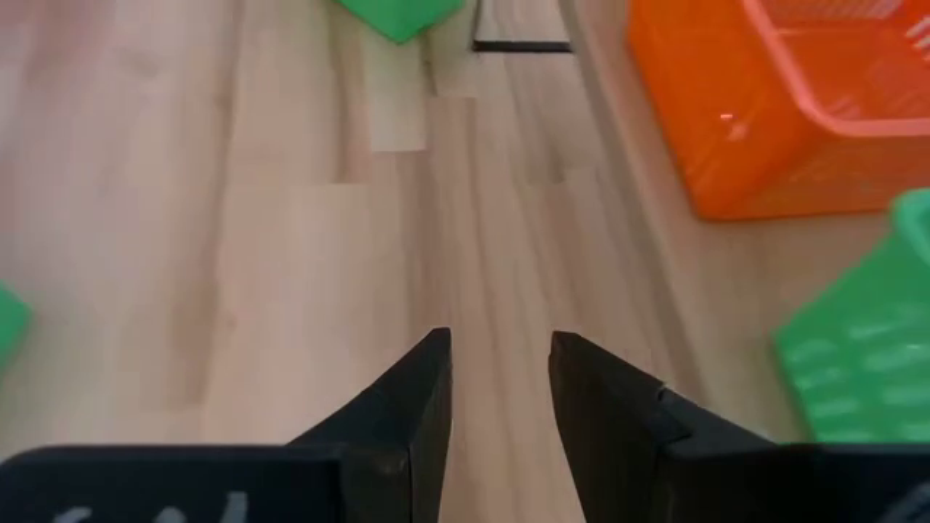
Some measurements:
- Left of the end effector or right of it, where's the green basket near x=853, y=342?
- Right
